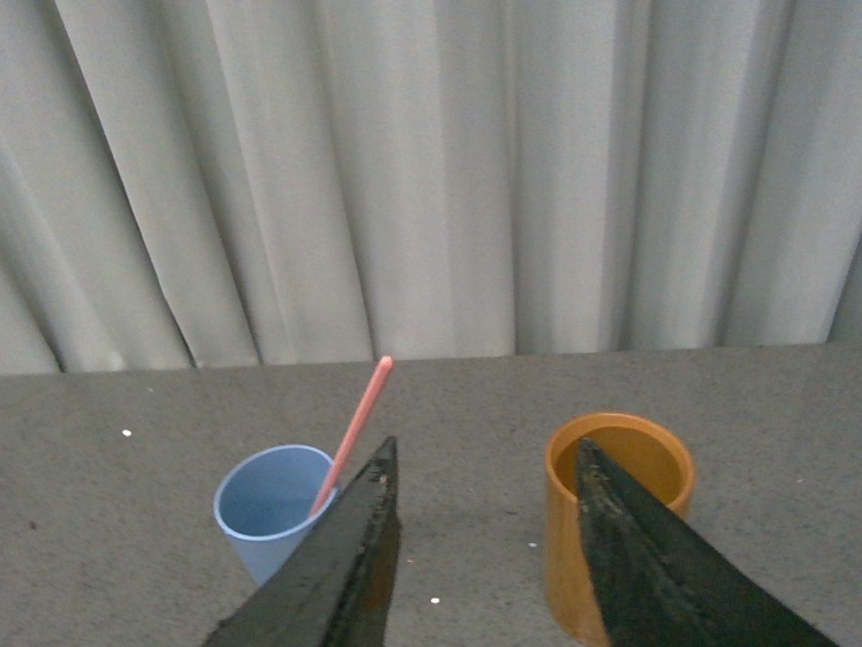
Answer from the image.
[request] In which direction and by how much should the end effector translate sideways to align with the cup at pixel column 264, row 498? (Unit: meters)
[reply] left: 0.127 m
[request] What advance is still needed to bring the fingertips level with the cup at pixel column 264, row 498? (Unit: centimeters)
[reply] 19.2 cm
